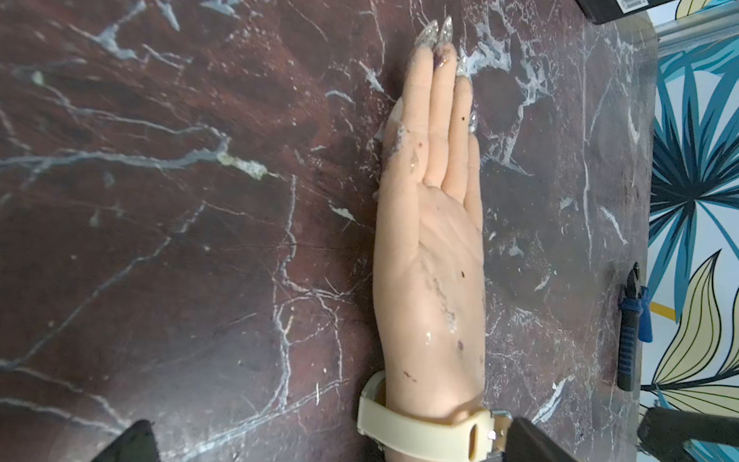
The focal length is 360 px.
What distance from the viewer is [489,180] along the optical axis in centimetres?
26.9

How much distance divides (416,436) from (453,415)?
0.062 feet

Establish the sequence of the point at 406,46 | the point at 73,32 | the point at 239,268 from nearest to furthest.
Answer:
1. the point at 73,32
2. the point at 239,268
3. the point at 406,46

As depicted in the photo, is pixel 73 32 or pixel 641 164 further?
pixel 641 164

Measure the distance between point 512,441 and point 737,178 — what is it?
759 mm

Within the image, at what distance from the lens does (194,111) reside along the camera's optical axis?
0.121 m

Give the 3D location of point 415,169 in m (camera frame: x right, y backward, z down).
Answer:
(0.020, -0.169, -0.027)

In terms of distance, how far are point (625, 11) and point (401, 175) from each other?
369mm

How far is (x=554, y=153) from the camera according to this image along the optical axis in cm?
35.3

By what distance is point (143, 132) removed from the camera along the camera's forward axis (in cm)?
11.0

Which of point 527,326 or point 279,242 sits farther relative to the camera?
point 527,326

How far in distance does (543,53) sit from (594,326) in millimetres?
293

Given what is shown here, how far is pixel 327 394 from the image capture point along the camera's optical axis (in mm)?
166

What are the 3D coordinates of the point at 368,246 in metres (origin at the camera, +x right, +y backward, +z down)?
(-0.001, -0.183, 0.008)

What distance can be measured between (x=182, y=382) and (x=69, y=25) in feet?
0.367

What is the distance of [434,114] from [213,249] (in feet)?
0.419

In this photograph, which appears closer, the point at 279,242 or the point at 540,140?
the point at 279,242

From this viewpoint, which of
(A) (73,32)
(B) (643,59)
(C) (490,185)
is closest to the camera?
(A) (73,32)

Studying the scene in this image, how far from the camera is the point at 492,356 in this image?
27.5 cm

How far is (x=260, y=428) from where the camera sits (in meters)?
0.141

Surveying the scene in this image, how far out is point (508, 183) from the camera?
11.42 inches

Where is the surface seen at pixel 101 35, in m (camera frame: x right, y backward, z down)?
(-0.083, -0.101, -0.057)

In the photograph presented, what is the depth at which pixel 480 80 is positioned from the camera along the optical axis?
0.260 m
